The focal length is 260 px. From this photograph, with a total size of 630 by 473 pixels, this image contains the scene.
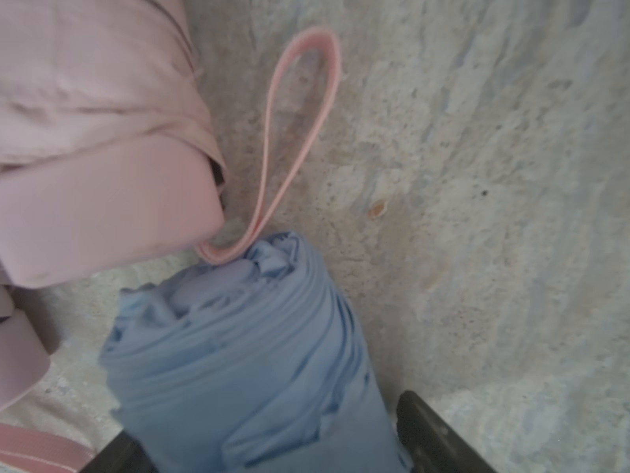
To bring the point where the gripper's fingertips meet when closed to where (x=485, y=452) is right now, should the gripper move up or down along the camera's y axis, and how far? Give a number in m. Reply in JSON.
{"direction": "down", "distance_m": 0.025}

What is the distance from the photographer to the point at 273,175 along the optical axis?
8.0cm

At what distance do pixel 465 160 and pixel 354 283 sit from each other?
0.047 m

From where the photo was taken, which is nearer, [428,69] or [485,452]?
[428,69]

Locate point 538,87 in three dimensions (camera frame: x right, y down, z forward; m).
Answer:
(0.059, -0.037, 0.081)

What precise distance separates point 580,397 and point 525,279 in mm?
52

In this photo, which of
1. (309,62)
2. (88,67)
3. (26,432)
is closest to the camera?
(88,67)

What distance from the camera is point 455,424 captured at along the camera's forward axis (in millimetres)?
106

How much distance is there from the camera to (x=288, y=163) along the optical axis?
0.080m

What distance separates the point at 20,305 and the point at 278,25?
0.124 m

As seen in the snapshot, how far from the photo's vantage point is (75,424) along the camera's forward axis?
0.322ft

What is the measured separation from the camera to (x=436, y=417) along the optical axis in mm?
80

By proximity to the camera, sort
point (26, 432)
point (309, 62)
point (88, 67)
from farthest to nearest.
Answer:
1. point (26, 432)
2. point (309, 62)
3. point (88, 67)

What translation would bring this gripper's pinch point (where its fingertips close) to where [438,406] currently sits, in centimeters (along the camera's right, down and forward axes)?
(5.6, 0.5, 1.1)

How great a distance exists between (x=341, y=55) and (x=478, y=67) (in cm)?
3.7

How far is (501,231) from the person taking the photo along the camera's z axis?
8.9 centimetres

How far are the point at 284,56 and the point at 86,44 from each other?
0.045 m

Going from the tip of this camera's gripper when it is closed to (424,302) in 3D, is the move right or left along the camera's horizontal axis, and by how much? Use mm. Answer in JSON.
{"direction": "right", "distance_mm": 46}

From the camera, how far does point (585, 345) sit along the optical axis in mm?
100

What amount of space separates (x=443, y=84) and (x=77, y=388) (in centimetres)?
16.3

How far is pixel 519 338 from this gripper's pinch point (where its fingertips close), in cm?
8.3

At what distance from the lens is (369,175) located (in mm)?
83

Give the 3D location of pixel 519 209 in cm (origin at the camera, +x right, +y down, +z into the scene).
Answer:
(6.1, -0.7, 8.8)

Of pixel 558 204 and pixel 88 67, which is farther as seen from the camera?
pixel 558 204

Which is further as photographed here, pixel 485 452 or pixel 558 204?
pixel 485 452

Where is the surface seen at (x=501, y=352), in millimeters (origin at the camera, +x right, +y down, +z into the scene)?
(64, 38, 99)

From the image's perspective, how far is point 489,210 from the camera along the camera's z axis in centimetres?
8.8
